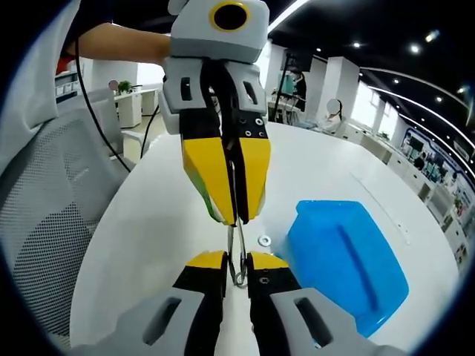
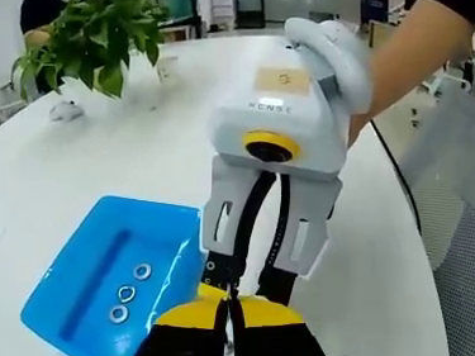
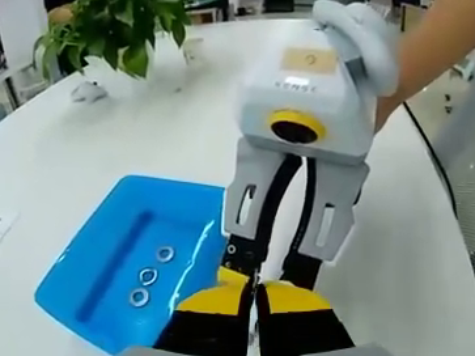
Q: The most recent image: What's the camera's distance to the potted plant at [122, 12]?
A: About 16.5 in
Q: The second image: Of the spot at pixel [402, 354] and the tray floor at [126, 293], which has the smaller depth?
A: The spot at pixel [402, 354]
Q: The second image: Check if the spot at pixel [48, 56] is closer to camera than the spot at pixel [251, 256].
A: No
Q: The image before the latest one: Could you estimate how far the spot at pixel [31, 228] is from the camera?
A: About 11.8 in
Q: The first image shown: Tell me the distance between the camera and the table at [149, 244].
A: About 5.9 in
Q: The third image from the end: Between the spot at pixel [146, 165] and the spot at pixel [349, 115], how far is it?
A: About 188.9 in
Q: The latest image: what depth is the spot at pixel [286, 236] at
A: About 10.6 in
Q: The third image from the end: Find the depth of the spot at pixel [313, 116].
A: About 160.5 in
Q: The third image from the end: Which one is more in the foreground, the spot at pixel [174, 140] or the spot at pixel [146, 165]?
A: The spot at pixel [146, 165]
